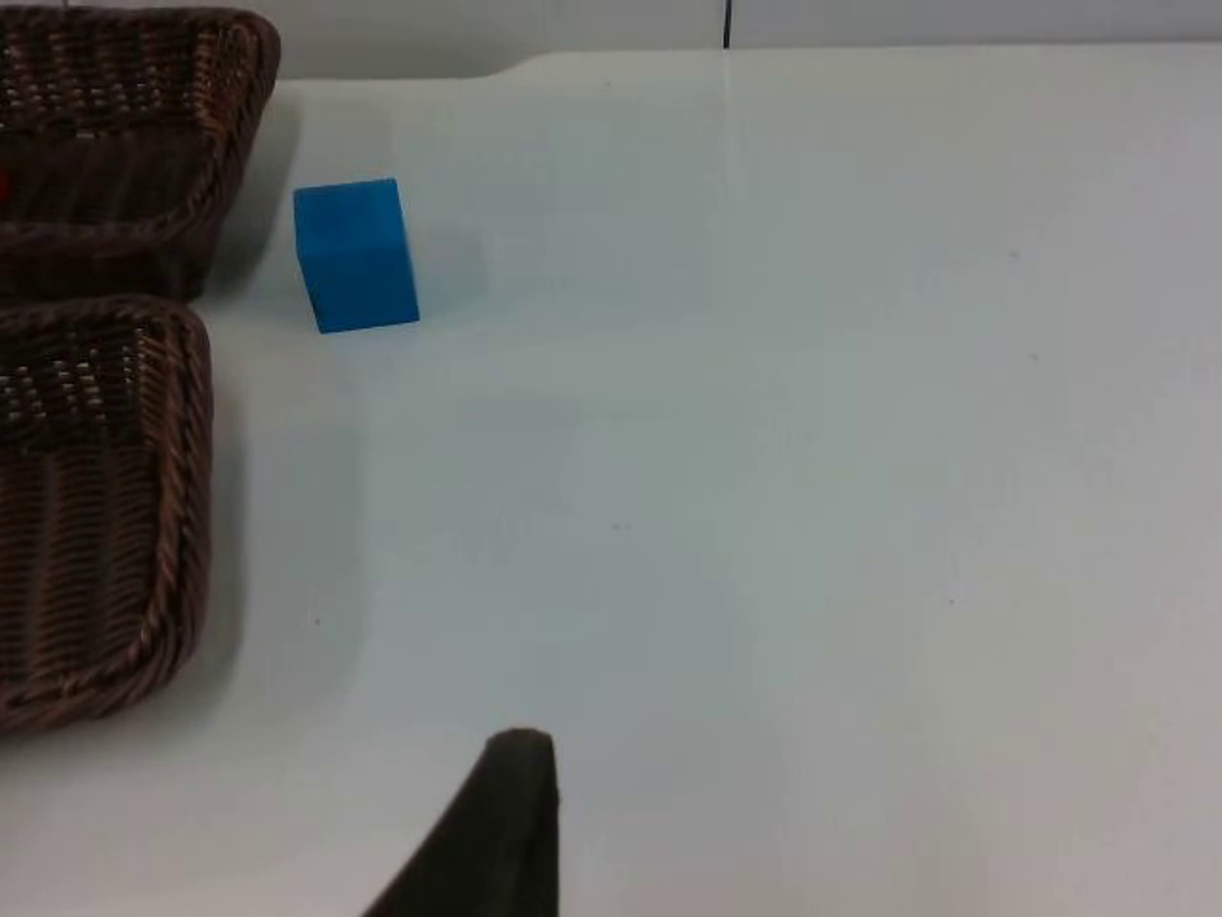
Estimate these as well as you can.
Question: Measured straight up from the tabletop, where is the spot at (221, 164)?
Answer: 6.6 centimeters

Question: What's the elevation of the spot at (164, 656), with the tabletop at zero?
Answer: 5.6 centimeters

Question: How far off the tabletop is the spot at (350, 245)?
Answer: 4.9 centimeters

